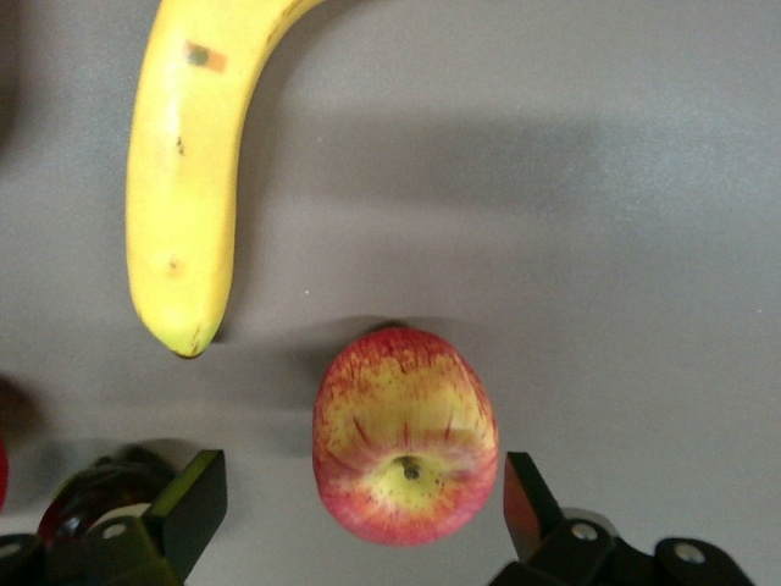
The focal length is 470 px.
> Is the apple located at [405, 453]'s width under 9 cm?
yes
